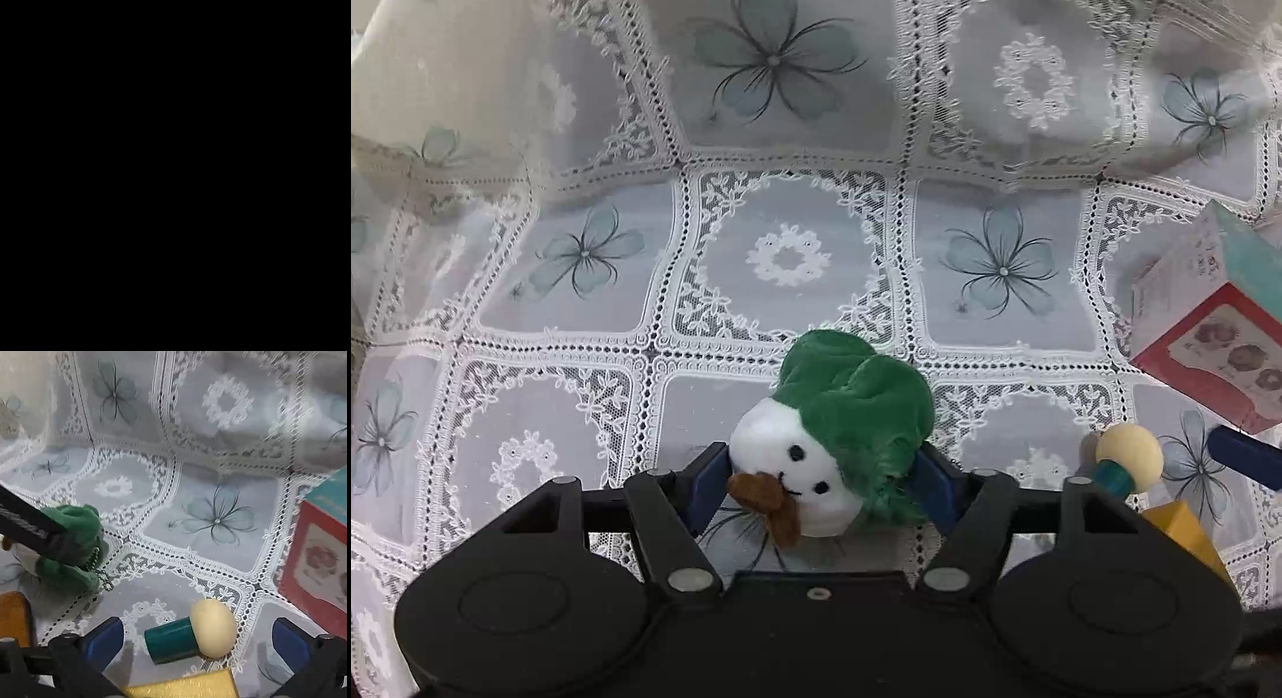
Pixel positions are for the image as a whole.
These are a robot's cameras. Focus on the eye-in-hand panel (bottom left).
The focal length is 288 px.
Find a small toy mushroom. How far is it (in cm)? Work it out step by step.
Position in the image: (193, 636)
Endpoints: (151, 658), (234, 616)
Span in pixels = √((234 − 151)² + (658 − 616)²) = 93 px
Actual span ≈ 5.9 cm
Depth = focal length × actual span / span in pixels = 288 × 5.9 / 93 = 18.3 cm
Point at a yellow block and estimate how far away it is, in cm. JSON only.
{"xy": [186, 686], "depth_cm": 13.6}
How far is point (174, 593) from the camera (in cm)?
21.9
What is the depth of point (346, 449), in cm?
20.6
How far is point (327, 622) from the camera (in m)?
0.188
